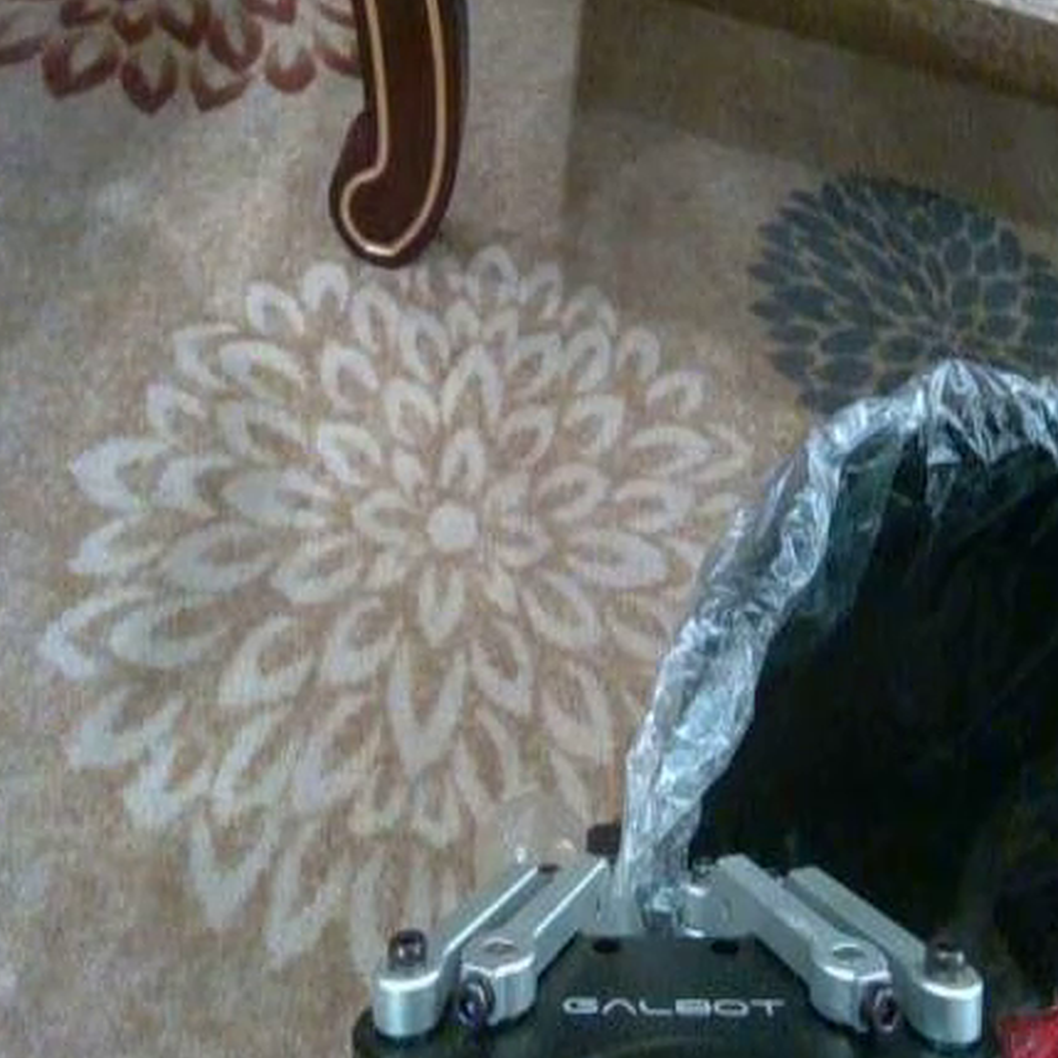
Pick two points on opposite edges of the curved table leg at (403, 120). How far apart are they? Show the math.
True span ≈ 6.9 cm
Edges: (359, 117), (460, 126)
Span in the image = sqrt((460 - 359)^2 + (126 - 117)^2) = 101 px
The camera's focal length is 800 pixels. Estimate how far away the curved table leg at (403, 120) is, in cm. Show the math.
Depth = focal length * true span / span in the image = 800 * 6.9 / 101 = 54.7 cm
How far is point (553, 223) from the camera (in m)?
0.669
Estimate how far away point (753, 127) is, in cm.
79.9
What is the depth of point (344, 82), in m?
0.702
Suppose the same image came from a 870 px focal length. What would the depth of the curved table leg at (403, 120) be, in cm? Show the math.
Depth = focal length * true span / span in the image = 870 * 6.9 / 101 = 59.4 cm
